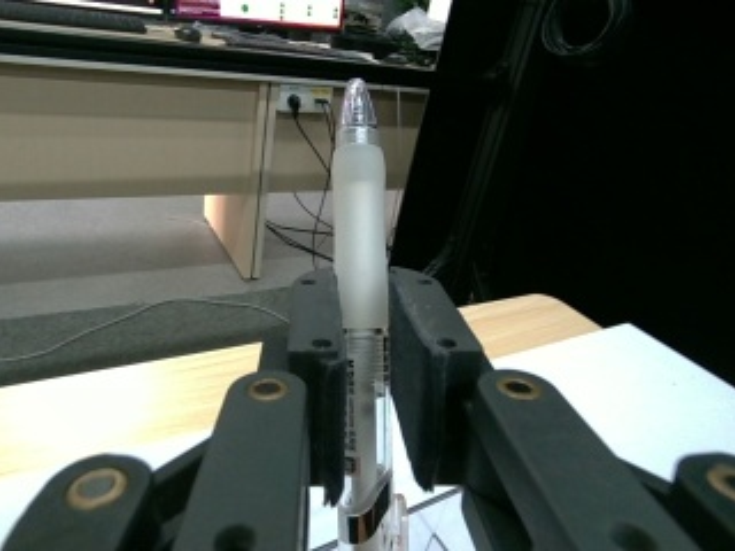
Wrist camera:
**Question:** Give me the range from the camera to the frosted white pen at pixel <361, 230>. Answer in inches. Round it.
**Answer:** 4 inches.

**Question:** How far is the point at <76, 210> from me, looking through this camera, in inches? Round it.
**Answer:** 79 inches.

**Question:** Between the point at <79, 70> and the point at <111, 425>, what's closest to the camera?
**Answer:** The point at <111, 425>.

